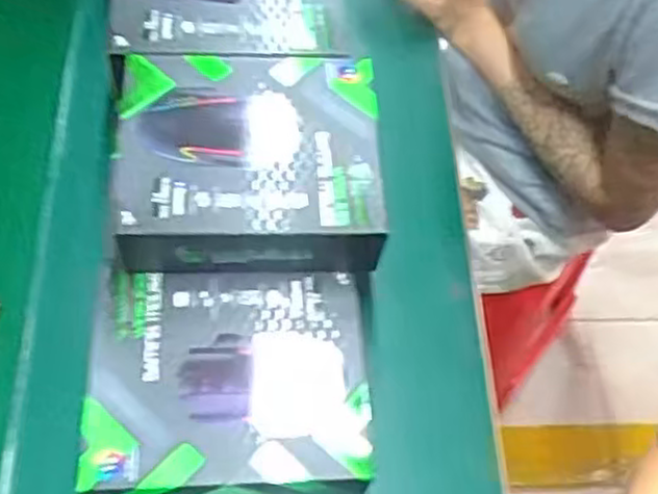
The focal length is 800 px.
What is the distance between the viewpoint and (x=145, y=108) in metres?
0.570

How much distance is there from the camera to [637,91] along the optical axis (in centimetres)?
61.9

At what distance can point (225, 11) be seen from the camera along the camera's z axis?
24.15 inches

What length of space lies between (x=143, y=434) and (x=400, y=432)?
0.194 meters

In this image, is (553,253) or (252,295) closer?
(252,295)

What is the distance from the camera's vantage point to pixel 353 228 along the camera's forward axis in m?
0.533

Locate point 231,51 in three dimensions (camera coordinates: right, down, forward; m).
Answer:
(-0.073, -0.146, 0.599)

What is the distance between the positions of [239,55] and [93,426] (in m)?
0.287

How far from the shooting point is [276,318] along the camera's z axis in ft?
1.812

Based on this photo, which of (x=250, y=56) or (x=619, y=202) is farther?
(x=619, y=202)

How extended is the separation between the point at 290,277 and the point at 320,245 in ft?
0.124

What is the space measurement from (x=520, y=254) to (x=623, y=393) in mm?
594

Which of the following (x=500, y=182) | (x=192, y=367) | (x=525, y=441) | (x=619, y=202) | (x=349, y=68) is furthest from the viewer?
(x=525, y=441)

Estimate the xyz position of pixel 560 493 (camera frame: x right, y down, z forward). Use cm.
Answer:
(37.2, 39.6, 129.3)

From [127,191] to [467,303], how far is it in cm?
28.3

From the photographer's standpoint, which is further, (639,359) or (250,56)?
(639,359)

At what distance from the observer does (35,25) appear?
773 mm

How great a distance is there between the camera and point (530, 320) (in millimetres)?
1187

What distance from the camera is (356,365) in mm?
541

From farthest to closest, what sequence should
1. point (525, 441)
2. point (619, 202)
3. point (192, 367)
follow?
point (525, 441) → point (619, 202) → point (192, 367)

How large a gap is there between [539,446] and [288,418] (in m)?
0.930

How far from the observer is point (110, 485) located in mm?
484

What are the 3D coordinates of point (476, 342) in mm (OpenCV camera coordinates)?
(116, 75, 633)
